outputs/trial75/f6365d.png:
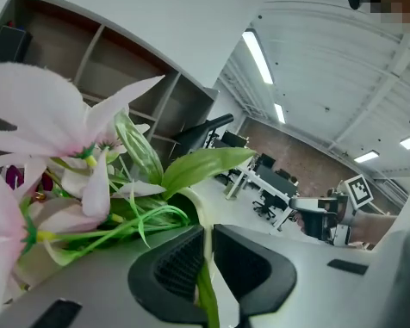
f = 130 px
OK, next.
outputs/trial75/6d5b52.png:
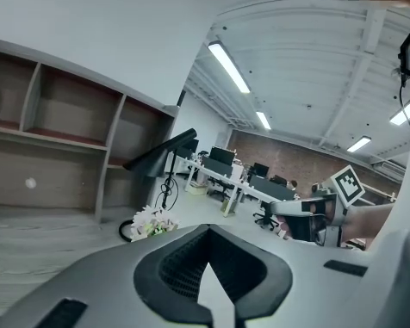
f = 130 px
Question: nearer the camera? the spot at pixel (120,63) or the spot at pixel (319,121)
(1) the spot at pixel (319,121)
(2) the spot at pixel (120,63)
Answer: 2

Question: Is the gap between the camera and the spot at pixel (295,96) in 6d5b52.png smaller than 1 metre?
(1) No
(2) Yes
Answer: 1

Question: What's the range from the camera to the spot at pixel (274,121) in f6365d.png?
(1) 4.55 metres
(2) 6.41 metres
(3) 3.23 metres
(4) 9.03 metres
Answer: 1

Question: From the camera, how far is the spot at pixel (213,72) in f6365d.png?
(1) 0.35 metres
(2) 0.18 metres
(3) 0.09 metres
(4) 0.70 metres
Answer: 4

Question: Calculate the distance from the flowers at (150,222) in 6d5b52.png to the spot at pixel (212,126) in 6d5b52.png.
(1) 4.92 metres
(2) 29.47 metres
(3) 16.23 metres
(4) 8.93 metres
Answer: 1

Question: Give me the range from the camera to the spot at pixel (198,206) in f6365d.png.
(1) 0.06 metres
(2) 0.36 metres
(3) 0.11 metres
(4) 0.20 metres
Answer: 3

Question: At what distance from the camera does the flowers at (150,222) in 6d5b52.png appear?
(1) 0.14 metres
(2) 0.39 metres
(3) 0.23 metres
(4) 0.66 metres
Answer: 2

